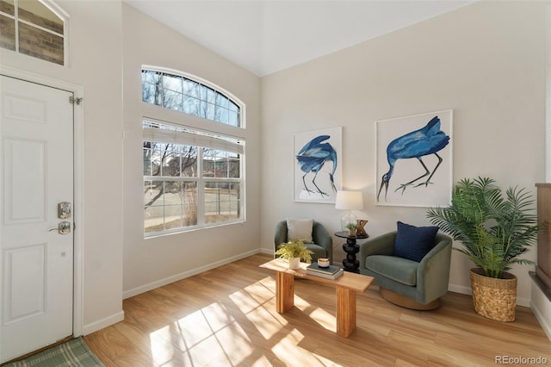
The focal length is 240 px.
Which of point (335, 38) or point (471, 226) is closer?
point (471, 226)

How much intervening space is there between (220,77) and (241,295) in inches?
138

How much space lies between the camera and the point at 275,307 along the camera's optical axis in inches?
106

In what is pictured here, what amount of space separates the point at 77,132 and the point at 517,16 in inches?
191

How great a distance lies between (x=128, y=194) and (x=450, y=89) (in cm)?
434

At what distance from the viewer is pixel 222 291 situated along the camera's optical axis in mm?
3107

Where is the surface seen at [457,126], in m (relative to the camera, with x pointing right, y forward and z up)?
(2.35, 3.10, 0.74)

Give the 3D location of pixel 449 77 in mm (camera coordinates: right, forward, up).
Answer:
(2289, 3148, 1396)

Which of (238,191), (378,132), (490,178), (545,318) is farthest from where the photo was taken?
(238,191)

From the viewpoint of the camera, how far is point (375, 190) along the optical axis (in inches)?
144

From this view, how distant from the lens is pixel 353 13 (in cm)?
327

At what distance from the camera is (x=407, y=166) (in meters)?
3.40

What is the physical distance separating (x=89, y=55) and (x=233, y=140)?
8.14 feet

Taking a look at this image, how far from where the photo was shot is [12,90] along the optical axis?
1847mm

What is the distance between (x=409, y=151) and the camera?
3395mm

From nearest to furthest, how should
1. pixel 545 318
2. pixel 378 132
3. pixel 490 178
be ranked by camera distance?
pixel 545 318 → pixel 490 178 → pixel 378 132

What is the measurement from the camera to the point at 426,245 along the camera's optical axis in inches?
111

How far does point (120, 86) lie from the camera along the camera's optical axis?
2.48 m

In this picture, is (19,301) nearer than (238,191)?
Yes

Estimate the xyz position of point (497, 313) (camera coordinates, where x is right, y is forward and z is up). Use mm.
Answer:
(2224, 2406, -1300)

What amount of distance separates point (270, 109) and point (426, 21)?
2.77 metres

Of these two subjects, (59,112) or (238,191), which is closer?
(59,112)

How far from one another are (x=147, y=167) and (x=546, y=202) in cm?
447
